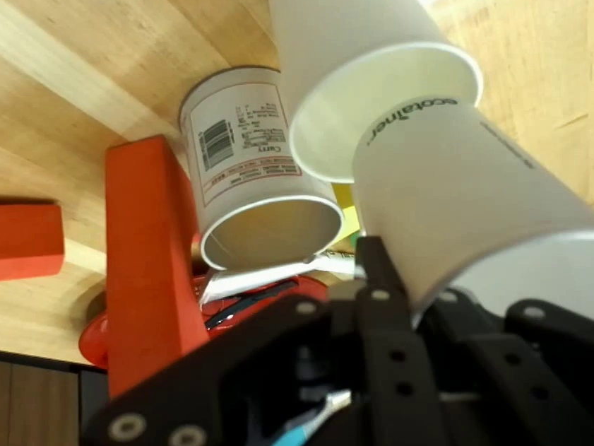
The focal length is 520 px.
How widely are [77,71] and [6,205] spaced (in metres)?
0.113

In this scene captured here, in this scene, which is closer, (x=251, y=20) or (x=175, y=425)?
(x=175, y=425)

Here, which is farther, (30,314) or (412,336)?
(30,314)

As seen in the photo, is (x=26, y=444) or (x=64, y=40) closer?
(x=64, y=40)

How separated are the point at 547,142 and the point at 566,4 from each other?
0.151 metres

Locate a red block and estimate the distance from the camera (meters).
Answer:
(146, 237), 0.270 meters

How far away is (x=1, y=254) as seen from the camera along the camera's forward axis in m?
0.303

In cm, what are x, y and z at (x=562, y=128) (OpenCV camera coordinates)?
(20.9, -7.5, 40.9)

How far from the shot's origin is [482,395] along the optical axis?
3.78 inches

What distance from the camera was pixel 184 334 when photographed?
0.813ft

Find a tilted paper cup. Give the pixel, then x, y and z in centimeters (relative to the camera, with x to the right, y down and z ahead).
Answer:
(474,181), at (4.8, -1.1, 14.1)

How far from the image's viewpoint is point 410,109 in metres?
0.178

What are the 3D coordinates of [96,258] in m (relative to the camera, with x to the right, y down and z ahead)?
(-0.157, 0.028, 0.405)

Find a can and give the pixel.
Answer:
[245,148]

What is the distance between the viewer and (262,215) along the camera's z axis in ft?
0.972

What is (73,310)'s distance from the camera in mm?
477

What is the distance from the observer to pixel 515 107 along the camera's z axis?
1.203 ft

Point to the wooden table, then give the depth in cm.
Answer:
(73, 39), 23.7 cm

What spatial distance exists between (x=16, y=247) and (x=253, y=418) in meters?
0.261

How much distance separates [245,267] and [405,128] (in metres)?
0.142

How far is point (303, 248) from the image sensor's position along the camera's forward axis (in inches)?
11.26

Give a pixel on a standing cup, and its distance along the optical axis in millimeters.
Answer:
[337, 28], 187 millimeters
